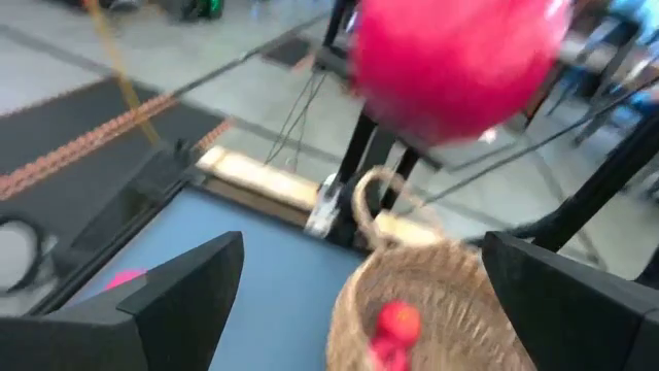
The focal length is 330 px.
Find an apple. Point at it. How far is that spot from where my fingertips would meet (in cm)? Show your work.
Where the fingertips would meet: at (363, 247), depth ≈ 11.0 cm
Apple: at (452, 62), depth ≈ 11.0 cm
Forward = object depth - fingertip depth = 11.0 - 11.0 = 0.0 cm
Right of the fingertips ≈ 3.0 cm
Down from the fingertips ≈ -6.1 cm
Distance = √(forward² + right² + down²) = √(0.0² + 3.0² + (-6.1)²) = 6.8 cm
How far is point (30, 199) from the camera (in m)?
1.553
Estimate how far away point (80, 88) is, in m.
2.373
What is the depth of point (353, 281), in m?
0.428
